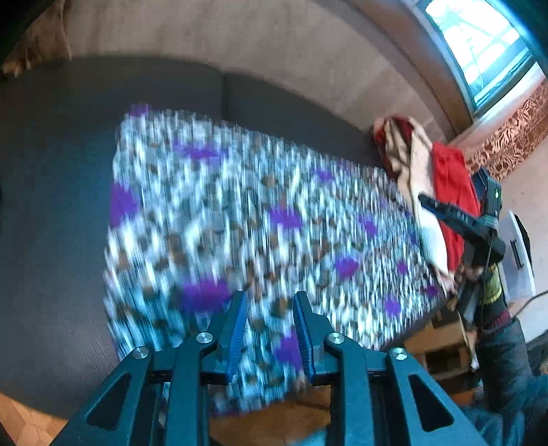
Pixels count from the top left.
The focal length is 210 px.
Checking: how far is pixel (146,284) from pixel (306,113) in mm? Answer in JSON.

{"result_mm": 405}

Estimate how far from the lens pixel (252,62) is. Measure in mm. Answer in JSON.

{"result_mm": 409}

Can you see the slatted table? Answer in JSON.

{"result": false}

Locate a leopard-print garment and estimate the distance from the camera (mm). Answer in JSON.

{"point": [260, 219], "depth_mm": 198}

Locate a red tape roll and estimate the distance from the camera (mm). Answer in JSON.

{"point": null, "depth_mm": null}

